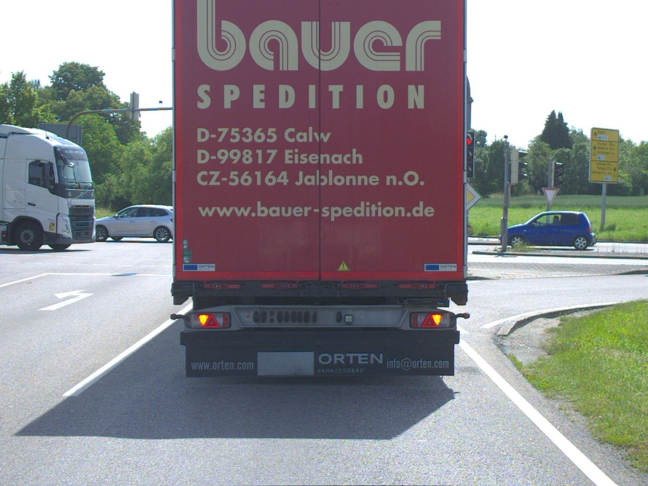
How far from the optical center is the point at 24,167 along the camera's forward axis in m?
44.6

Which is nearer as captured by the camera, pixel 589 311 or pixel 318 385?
pixel 318 385

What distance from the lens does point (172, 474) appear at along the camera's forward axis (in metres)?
8.16

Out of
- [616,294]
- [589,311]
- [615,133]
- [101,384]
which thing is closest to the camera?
[101,384]

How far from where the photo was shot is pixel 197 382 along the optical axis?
40.0ft

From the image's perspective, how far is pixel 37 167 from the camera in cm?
4449

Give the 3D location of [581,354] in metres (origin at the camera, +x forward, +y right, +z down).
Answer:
(15.15, 2.82, 1.22)

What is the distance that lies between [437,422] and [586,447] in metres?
1.41

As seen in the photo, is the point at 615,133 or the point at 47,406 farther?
the point at 615,133

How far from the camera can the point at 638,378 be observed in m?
12.4

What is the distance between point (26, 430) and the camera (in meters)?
9.66

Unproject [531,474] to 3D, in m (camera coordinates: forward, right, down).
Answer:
(8.28, 1.24, 1.37)

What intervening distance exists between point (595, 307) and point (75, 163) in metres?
24.8

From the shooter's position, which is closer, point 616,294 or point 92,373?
point 92,373

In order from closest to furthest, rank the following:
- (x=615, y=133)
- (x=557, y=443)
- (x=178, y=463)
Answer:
(x=178, y=463), (x=557, y=443), (x=615, y=133)

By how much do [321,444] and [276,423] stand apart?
936 millimetres

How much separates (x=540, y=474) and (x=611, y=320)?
12379mm

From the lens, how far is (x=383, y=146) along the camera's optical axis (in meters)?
12.0

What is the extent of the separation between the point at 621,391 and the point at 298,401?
2753 mm

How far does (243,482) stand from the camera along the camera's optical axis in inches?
313

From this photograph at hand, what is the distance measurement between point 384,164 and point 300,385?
2091 mm

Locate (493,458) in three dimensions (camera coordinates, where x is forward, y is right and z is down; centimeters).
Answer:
(890, 109, 137)

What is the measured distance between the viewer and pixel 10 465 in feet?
27.3
